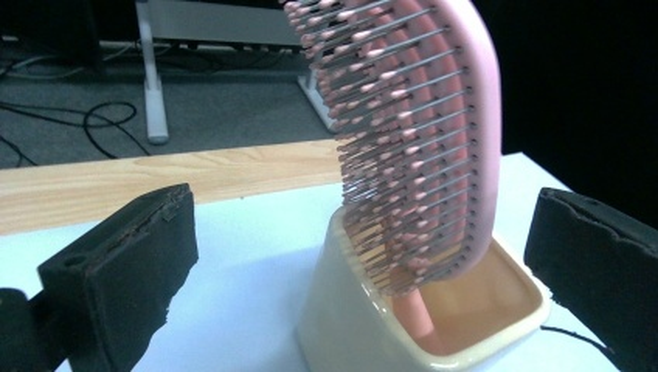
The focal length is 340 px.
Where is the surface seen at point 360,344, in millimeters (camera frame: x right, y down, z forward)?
(13, 65, 138)

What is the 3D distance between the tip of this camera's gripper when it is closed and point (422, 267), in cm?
3.2

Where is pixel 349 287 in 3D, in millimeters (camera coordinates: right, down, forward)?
(9, 41, 138)

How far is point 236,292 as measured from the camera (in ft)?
0.769

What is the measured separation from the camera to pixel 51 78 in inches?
55.07

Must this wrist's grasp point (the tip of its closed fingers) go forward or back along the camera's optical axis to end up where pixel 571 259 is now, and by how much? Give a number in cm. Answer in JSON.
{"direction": "back", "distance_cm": 3.6}

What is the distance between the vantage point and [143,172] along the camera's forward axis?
0.323 metres

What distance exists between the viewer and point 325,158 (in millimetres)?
397

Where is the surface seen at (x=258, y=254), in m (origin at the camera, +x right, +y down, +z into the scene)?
(-0.055, 0.053, 0.261)

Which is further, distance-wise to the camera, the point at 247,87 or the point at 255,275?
the point at 247,87

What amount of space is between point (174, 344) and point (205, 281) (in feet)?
0.148

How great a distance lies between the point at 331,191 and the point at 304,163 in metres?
0.065

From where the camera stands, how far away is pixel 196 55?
5.962ft

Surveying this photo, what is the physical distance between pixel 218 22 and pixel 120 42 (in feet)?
1.785

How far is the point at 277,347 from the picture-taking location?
21.2cm

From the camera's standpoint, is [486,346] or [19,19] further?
[19,19]

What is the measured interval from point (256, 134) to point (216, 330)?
1.282 metres

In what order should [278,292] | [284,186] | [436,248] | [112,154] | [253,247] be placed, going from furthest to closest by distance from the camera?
[112,154] → [284,186] → [253,247] → [278,292] → [436,248]

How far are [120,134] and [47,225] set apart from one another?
45.52 inches

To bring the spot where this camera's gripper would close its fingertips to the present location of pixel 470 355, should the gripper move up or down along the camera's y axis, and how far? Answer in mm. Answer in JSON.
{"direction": "down", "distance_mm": 52}

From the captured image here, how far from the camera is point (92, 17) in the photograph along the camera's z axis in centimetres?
118.8

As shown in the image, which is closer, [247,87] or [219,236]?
[219,236]

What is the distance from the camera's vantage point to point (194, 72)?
1687mm

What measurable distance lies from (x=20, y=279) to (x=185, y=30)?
56.35 inches

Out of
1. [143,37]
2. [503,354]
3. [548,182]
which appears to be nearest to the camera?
[503,354]

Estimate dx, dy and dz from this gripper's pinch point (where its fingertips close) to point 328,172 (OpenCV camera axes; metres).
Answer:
(-0.011, -0.023, 0.264)

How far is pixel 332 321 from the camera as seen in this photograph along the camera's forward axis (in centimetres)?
15.8
